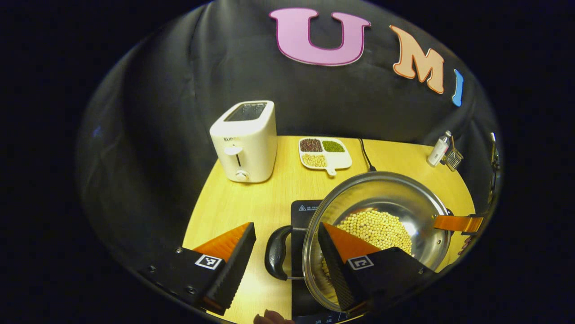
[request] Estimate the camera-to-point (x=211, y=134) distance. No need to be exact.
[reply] Around 25 centimetres.
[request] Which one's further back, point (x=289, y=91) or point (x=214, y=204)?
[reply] Point (x=289, y=91), by depth.
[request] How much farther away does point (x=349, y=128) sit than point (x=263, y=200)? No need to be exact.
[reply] 18 centimetres more distance.
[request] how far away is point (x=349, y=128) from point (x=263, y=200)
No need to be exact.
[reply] It's about 41 centimetres.
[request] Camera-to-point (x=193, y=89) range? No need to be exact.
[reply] Approximately 37 centimetres.
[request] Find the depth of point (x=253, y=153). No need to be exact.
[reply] It's roughly 28 centimetres from the lens.
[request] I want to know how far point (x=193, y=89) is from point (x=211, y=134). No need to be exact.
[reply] I'd say 33 centimetres.
